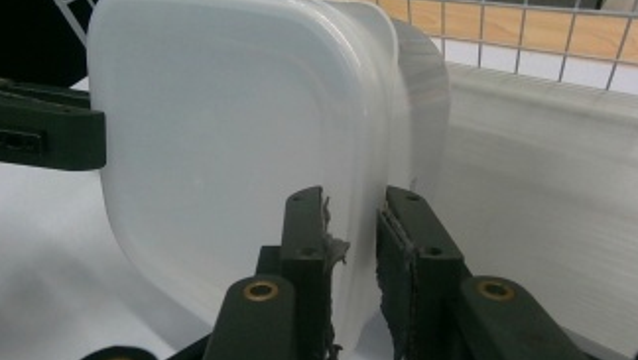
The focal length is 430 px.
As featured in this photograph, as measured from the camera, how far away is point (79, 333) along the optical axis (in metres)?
0.232

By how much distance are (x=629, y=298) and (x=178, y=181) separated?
182mm

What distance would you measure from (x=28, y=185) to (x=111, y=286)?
0.155 meters

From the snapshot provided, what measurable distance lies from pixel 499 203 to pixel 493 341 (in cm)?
16.7

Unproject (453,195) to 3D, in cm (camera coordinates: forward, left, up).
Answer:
(21.9, -6.9, -0.8)

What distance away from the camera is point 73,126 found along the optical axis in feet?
0.514

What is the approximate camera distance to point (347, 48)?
0.094 metres

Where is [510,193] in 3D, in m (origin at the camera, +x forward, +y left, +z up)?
(0.212, -0.095, -0.007)

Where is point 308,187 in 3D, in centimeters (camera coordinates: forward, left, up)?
(10.6, 0.3, -0.2)

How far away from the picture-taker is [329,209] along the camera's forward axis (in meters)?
0.106

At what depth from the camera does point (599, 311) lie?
165mm

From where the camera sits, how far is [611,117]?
0.232m

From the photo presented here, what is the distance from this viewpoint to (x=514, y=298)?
0.214 feet

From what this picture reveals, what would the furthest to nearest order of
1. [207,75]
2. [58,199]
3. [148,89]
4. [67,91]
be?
[58,199]
[67,91]
[148,89]
[207,75]

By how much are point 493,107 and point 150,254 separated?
20.6 cm

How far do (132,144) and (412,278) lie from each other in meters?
0.135

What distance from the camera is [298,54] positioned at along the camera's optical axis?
10.1 cm

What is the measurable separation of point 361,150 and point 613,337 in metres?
0.136

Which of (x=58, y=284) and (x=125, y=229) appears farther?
(x=58, y=284)

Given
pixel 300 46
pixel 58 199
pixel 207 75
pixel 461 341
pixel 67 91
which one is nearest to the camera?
pixel 461 341

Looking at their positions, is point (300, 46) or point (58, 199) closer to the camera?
point (300, 46)

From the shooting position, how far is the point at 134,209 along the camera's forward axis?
0.180 m

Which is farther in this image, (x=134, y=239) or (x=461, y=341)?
(x=134, y=239)
